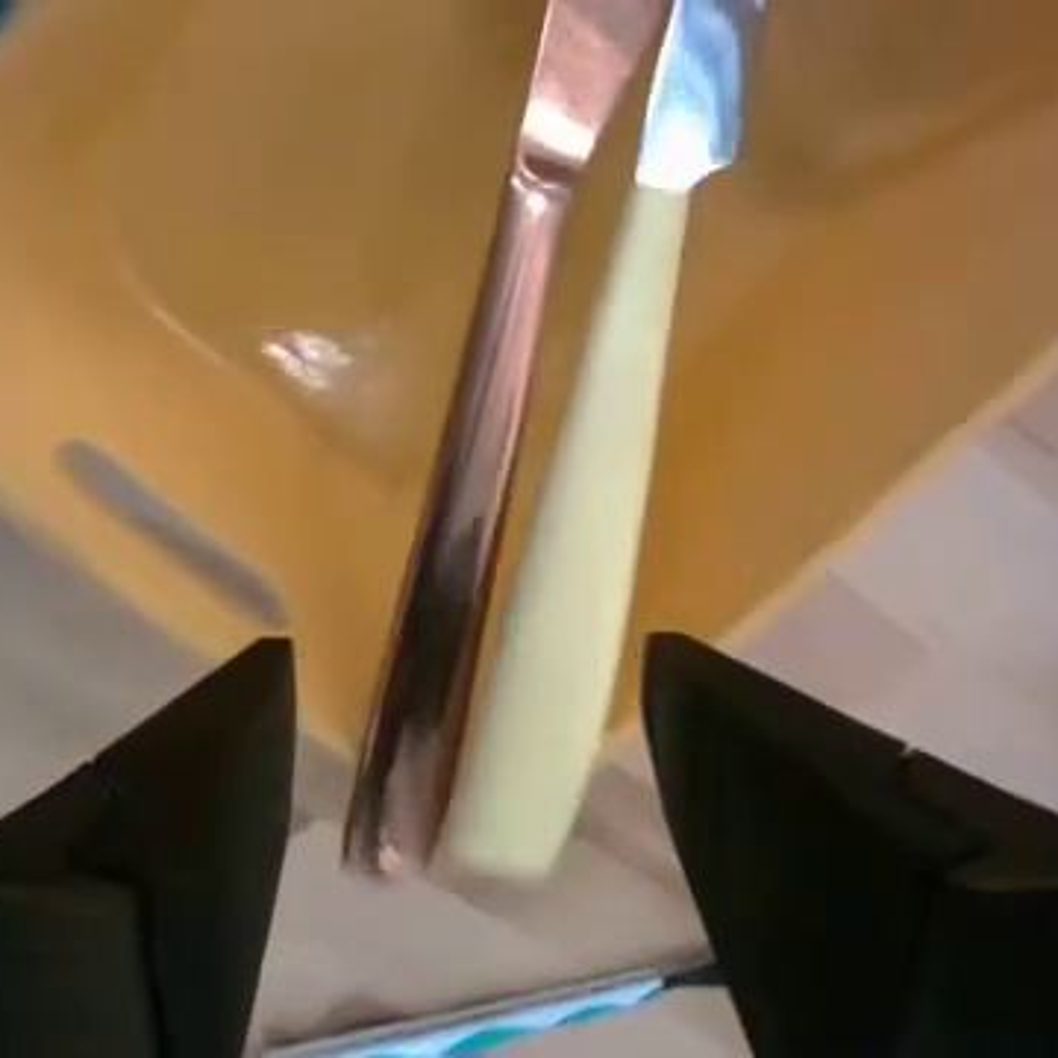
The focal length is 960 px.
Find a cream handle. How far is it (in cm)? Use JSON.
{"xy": [542, 709], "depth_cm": 14.3}
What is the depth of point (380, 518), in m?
0.21
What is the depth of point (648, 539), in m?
0.17
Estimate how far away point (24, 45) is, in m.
0.14
